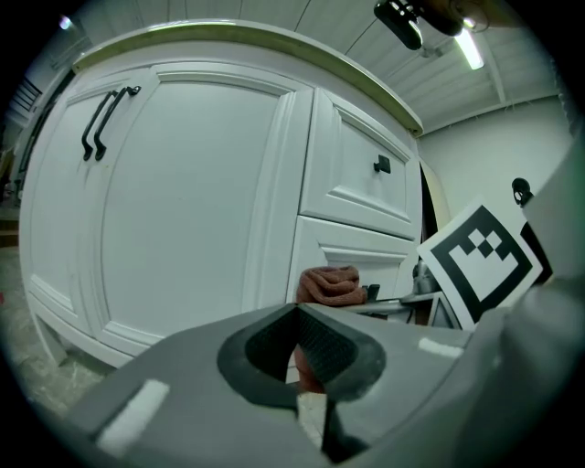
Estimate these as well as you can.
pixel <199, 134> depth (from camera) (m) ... 0.121
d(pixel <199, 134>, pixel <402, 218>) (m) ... 0.361
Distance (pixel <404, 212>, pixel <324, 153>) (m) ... 0.218
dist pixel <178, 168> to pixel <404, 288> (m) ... 0.456
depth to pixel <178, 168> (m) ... 0.116
